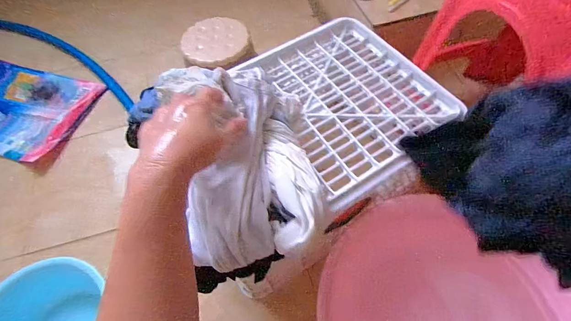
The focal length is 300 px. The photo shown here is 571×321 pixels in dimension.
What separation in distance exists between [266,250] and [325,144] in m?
0.212

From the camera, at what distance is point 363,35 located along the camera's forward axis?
0.617 meters

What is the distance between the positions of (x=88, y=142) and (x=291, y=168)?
0.798 meters

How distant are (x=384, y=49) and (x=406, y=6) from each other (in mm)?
356

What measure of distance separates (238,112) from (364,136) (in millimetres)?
222

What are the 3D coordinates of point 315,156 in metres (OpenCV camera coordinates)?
(0.047, -0.007, 0.483)

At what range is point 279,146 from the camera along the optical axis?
1.358 ft

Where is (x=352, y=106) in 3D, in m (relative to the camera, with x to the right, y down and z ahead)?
(0.118, -0.094, 0.527)

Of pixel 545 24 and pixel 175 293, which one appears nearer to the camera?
pixel 175 293

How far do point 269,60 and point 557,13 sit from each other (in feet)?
1.443

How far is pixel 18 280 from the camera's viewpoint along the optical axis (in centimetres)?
55.6

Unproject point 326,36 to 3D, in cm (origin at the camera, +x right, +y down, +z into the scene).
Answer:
(8.8, -26.2, 63.5)

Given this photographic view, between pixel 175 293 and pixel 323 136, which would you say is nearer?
pixel 175 293

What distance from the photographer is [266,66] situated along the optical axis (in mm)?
594

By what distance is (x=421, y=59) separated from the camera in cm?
65.7

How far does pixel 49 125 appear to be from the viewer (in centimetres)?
87.5

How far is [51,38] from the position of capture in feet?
3.355

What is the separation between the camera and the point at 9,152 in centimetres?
81.6

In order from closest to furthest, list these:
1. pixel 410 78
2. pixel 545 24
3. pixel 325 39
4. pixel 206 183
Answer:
pixel 206 183
pixel 545 24
pixel 410 78
pixel 325 39

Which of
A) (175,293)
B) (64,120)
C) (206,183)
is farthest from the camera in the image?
(64,120)

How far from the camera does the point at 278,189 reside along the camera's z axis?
1.170 ft

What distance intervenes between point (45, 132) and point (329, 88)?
0.838 m

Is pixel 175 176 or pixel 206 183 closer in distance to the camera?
pixel 175 176
